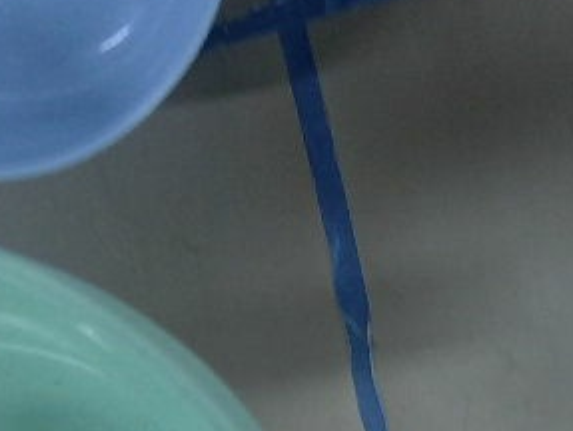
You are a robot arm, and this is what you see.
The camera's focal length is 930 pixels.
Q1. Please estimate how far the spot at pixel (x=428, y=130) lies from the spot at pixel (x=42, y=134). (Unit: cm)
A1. Approx. 12.8 centimetres.

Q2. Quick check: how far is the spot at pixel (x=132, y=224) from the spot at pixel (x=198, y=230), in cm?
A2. Approx. 2.4 centimetres.

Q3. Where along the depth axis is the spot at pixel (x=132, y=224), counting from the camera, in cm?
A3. Approx. 33.5 centimetres.

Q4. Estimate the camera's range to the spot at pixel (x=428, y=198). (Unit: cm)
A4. Approx. 32.3 centimetres.

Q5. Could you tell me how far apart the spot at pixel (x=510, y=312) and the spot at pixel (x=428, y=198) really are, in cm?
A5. Approx. 4.9 centimetres.

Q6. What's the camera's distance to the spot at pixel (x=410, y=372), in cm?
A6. Approx. 32.7 centimetres.

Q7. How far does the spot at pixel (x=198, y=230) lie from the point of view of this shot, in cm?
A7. Approx. 33.2 centimetres.

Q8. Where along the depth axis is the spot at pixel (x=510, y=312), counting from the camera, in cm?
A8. Approx. 32.2 centimetres.

